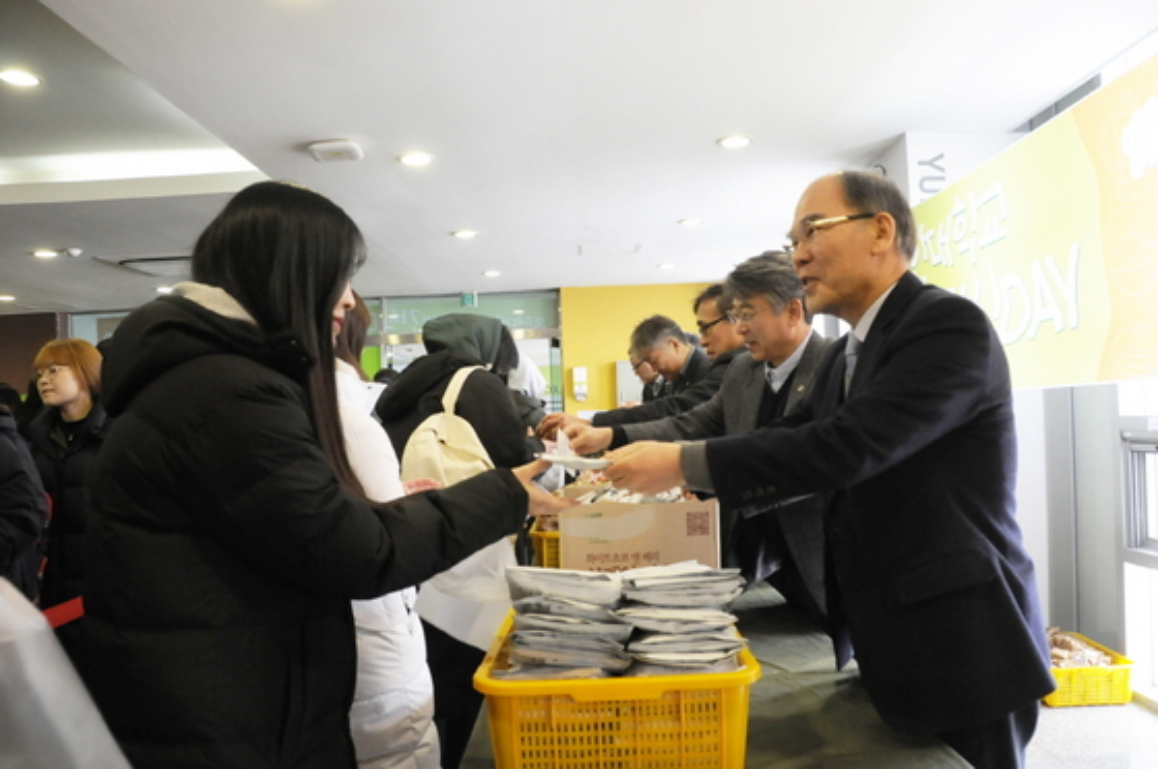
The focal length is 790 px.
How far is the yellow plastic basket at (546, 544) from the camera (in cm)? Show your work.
Edge pixels: (543, 516), (545, 567)
Physical size ≈ 15.4 cm
Size in pixels = √((545 − 543)² + (567 − 516)²) = 51 px
Distance from the camera = focal length × physical size / size in pixels = 790 × 15.4 / 51 = 238.5 cm
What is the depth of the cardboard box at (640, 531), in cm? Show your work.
Edge pixels: (559, 537), (719, 534)
Physical size ≈ 33.2 cm
Size in pixels = √((719 − 559)² + (537 − 534)²) = 160 px
Distance from the camera = focal length × physical size / size in pixels = 790 × 33.2 / 160 = 163.9 cm
